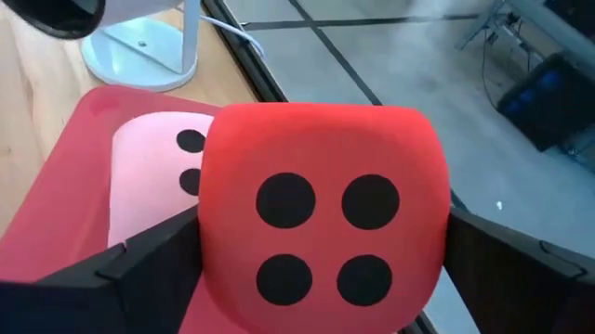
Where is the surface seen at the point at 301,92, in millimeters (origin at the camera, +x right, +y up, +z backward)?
(32, 409, -1667)

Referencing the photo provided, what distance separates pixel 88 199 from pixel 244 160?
4.89 inches

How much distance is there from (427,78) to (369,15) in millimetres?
728

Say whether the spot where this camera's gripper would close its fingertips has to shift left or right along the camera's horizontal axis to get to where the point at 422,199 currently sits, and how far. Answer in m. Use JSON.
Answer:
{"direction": "right", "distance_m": 0.029}

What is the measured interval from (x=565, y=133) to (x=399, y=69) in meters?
1.198

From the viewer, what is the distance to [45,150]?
0.747 ft

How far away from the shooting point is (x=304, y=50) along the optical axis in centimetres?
189.1

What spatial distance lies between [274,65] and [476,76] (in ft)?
5.776

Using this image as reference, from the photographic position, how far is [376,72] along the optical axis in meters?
2.014

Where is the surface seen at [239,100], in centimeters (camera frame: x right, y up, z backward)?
(-5.9, 6.9, -31.8)

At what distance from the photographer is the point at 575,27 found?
6.825 feet

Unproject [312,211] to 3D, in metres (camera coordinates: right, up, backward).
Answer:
(0.005, -0.014, -0.093)

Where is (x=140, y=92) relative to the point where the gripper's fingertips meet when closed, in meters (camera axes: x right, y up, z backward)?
(-0.121, 0.071, -0.105)

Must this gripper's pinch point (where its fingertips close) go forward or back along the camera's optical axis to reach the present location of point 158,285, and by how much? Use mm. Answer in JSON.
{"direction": "back", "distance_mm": 36}

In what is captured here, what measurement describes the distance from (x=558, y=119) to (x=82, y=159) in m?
2.675

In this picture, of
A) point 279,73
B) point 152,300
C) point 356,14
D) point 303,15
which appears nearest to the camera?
point 152,300

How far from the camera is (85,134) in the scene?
18.3cm

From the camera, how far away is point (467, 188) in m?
1.695

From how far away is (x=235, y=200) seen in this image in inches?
3.56

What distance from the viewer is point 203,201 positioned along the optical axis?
94mm

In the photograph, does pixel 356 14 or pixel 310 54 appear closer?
pixel 310 54

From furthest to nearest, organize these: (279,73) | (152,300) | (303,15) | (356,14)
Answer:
(356,14), (303,15), (279,73), (152,300)

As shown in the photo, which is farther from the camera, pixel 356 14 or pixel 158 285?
pixel 356 14

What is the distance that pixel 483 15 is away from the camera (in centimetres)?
251.2

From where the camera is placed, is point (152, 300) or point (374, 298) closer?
point (152, 300)

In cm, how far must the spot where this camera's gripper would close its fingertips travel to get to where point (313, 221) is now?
1.7

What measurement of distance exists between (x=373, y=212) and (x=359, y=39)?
232.4cm
